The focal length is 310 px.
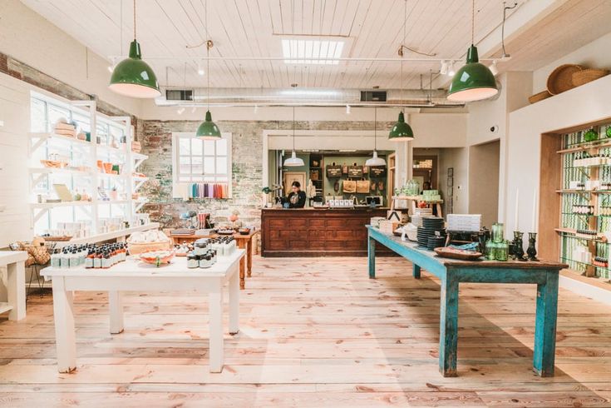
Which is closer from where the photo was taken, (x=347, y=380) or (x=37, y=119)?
(x=347, y=380)

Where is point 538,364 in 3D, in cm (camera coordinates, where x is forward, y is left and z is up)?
(267, -198, -136)

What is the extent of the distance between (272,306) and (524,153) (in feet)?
18.6

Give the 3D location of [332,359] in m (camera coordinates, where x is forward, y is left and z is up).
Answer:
(2.93, -0.25, -1.44)

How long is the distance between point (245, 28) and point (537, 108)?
5472mm

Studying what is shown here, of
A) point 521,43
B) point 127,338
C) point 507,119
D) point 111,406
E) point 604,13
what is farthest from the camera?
point 507,119

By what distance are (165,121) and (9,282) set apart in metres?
5.95

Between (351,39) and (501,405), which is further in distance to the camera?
(351,39)

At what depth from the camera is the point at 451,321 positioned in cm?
265

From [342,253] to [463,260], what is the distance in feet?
16.2

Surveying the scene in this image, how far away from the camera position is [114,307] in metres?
3.40

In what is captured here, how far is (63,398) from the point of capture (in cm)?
235

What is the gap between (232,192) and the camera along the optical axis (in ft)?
29.0

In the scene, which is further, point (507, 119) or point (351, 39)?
point (507, 119)

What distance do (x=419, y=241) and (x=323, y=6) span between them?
369cm

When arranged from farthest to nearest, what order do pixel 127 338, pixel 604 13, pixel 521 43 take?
pixel 521 43, pixel 604 13, pixel 127 338

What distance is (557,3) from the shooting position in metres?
4.14

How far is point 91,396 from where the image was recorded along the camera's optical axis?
2373 millimetres

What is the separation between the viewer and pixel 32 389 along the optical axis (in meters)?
2.45

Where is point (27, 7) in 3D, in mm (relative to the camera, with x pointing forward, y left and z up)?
(4719, 4176, 2936)

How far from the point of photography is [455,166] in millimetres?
9430

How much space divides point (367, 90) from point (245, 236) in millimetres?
4441

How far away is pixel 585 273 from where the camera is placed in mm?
5242
